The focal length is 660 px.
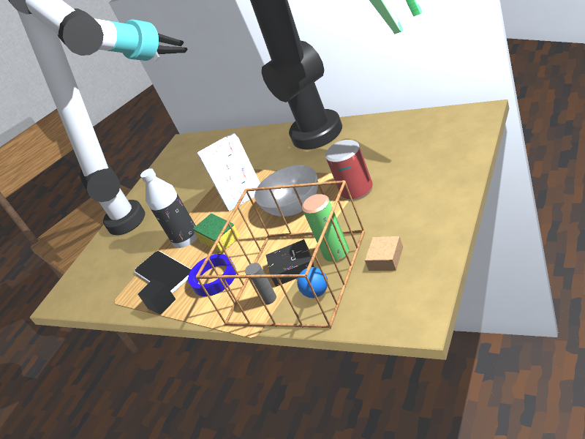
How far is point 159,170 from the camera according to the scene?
1.84 m

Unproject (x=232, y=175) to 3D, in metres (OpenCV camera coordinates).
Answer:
(-0.136, -0.101, 1.512)

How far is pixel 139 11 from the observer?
1749 mm

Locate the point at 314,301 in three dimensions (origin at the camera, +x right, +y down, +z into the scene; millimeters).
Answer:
(41, 152, 1225)

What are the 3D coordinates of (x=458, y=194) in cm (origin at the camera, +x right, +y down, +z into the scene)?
(32.7, -4.8, 131.1)

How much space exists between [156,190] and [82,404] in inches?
56.96

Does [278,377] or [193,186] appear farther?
[278,377]

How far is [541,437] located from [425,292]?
92.5 centimetres

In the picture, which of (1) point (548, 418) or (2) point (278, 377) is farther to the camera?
(2) point (278, 377)

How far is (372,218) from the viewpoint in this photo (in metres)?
1.35

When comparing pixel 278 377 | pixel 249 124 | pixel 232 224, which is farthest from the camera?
pixel 278 377

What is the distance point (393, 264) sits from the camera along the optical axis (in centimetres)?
120.2

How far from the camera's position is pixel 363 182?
139.3cm

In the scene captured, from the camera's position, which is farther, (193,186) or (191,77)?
(191,77)

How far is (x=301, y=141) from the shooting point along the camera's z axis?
5.344 feet

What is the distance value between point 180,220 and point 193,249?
72mm

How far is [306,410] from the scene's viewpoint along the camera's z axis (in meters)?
2.15

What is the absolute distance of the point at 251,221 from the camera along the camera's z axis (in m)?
1.49

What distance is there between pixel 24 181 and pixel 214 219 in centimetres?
142.1

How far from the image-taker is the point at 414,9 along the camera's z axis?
115.8cm

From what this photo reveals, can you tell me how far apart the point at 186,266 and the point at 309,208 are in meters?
0.36

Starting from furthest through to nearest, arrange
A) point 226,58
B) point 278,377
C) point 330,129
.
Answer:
point 278,377
point 226,58
point 330,129

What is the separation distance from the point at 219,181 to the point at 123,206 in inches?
11.27
